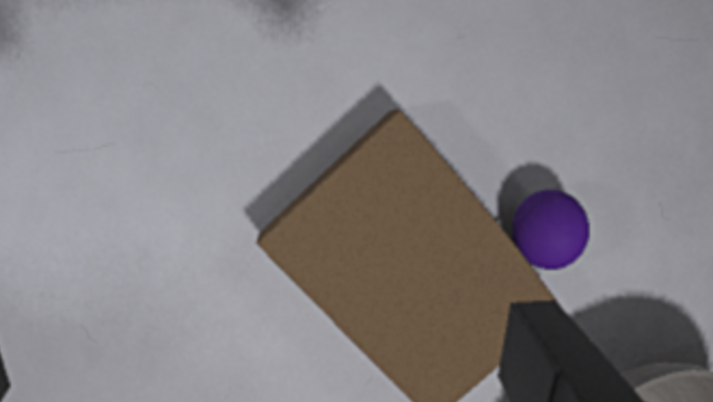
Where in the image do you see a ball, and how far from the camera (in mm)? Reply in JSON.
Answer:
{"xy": [552, 230], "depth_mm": 259}

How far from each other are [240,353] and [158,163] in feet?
0.351

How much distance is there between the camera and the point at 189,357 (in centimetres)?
28.7

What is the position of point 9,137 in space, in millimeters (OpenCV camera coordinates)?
(-177, -37, 260)

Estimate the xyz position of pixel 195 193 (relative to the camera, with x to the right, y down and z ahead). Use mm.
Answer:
(-79, -4, 276)

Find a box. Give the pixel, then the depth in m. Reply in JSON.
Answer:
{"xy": [405, 264], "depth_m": 0.264}

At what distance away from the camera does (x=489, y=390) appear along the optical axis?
12.15 inches

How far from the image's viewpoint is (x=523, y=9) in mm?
281

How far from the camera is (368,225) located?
0.260m

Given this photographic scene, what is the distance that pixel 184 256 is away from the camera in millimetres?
279

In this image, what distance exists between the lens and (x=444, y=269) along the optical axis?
26.7 centimetres

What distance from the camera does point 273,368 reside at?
0.960 ft

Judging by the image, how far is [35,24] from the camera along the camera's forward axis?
0.254 metres
